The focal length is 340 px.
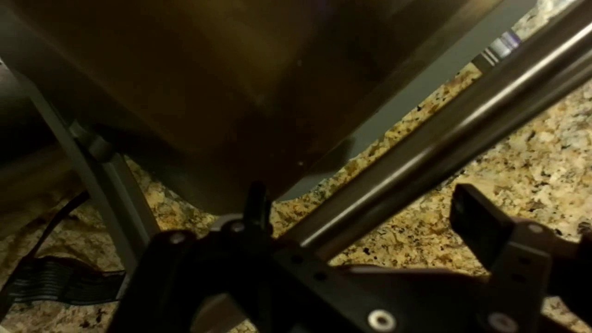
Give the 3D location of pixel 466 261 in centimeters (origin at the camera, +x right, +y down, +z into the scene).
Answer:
(17.7, 9.8, 35.5)

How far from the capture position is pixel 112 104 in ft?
0.592

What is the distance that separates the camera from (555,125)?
0.284m

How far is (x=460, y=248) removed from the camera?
35.0cm

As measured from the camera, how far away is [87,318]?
461 millimetres

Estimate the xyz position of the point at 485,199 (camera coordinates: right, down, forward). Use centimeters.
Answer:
(7.8, 1.3, 14.1)

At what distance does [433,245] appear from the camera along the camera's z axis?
1.162ft

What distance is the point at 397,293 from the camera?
0.088 meters

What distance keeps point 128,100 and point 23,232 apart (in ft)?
1.211

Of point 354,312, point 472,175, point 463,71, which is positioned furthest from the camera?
point 472,175

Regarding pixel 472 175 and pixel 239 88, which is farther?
pixel 472 175

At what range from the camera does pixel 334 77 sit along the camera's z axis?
0.159 m

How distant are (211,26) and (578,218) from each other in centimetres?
35.6

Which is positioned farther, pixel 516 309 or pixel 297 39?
pixel 297 39

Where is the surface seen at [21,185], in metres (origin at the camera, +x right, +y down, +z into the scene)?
(-0.229, 0.015, 0.281)

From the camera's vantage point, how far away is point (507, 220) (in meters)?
0.127

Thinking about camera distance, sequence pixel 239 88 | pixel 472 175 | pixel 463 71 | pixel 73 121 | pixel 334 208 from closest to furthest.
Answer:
pixel 334 208 → pixel 239 88 → pixel 73 121 → pixel 463 71 → pixel 472 175

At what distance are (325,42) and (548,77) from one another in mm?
86

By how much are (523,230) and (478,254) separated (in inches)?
1.05

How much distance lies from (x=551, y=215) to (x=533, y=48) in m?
0.276

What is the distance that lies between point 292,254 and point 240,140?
99 millimetres

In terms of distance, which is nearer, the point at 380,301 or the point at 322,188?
the point at 380,301

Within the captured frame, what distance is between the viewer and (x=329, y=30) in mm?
152
